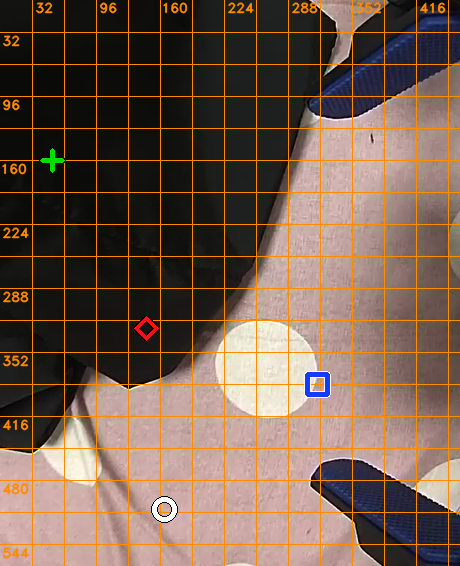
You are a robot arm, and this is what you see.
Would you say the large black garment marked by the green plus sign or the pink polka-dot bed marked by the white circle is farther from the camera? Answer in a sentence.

The pink polka-dot bed is further.

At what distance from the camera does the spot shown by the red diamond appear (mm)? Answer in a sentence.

I'd estimate 228 mm.

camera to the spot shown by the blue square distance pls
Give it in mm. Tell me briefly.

287 mm, roughly.

